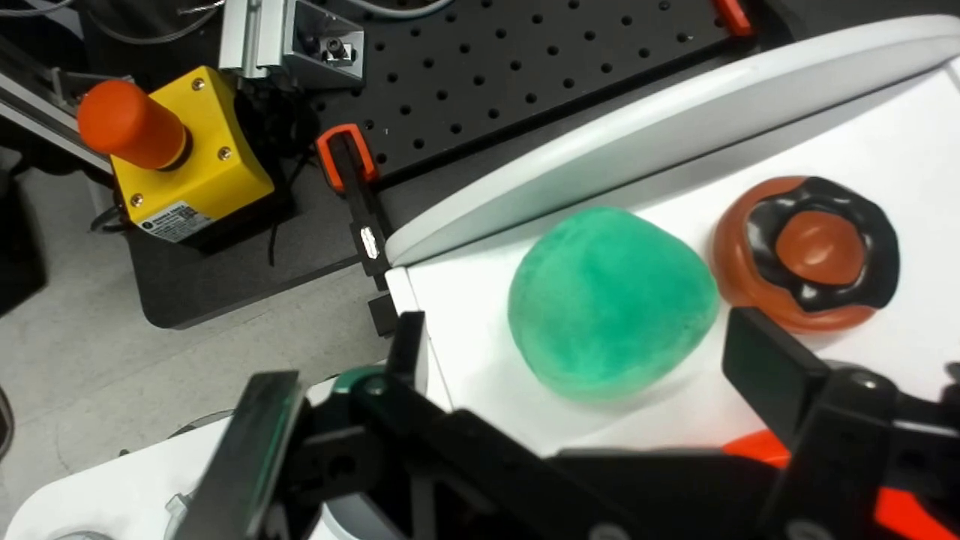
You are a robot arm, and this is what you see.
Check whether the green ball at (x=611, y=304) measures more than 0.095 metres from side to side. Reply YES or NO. NO
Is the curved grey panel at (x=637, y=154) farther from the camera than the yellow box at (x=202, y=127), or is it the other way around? I'd go with the yellow box.
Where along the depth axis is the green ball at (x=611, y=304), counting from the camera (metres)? Close to 0.161 metres.
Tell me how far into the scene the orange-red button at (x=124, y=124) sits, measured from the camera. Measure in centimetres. Somewhere near 26.7 centimetres.
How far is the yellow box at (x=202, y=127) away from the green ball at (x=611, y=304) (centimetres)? roughly 26.1 centimetres
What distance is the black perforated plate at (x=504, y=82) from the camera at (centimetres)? It's 35.1 centimetres away.
